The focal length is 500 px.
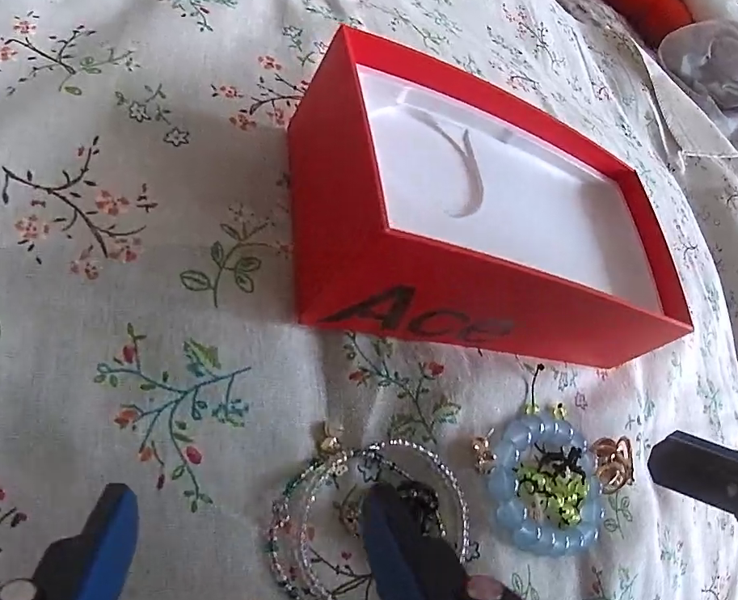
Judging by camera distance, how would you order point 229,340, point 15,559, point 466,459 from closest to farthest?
point 15,559 → point 229,340 → point 466,459

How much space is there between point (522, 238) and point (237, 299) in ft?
0.354

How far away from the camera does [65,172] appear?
140mm

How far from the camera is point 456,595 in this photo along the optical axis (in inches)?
2.94

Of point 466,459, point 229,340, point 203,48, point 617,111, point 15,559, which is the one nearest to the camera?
point 15,559

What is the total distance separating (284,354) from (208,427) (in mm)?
35

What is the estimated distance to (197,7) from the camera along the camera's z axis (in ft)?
0.654

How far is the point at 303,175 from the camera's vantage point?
0.576 ft

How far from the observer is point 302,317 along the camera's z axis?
0.529 ft

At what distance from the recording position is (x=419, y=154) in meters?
0.177

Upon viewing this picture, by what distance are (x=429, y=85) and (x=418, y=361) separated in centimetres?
10.8

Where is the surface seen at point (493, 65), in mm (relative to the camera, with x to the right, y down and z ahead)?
(96, -165, 320)

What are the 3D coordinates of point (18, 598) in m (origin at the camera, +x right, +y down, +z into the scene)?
(-0.054, 0.048, 0.054)

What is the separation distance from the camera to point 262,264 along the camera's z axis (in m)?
0.168

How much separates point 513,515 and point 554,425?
48 mm

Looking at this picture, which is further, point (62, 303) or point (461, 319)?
point (461, 319)

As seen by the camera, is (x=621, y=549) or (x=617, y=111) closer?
(x=621, y=549)

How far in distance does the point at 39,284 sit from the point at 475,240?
5.54 inches

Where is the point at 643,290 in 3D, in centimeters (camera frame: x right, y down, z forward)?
(13.8, -0.9, 22.0)

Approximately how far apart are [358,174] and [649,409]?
233 mm

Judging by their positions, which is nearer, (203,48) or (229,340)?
(229,340)

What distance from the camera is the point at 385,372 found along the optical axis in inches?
6.83

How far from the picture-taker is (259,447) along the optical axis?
0.466 ft
